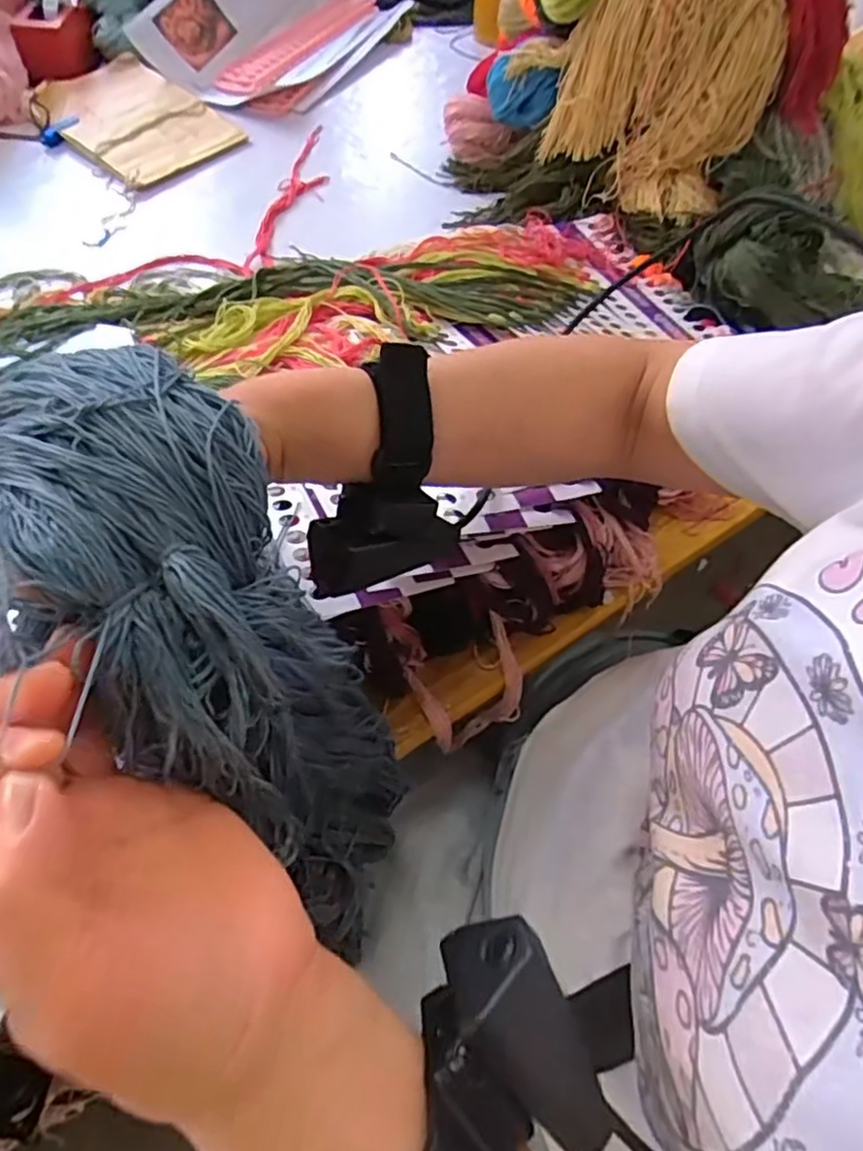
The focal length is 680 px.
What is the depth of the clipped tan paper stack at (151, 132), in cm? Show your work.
Edge pixels: (31, 103), (246, 141)
True size ≈ 24.5 cm
Size in pixels = √((246 − 31)² + (141 − 103)²) = 218 px
Depth = focal length × true size ÷ size in pixels = 680 × 24.5 ÷ 218 = 76.4 cm
